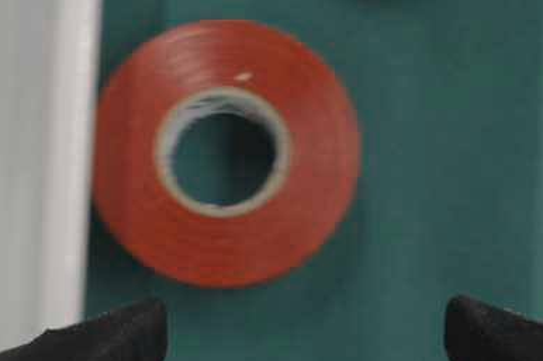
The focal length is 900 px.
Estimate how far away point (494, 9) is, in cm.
27.2
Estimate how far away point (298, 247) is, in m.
0.245
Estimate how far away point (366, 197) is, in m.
0.265
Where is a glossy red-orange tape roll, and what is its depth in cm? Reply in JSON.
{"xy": [207, 68], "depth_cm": 24.7}
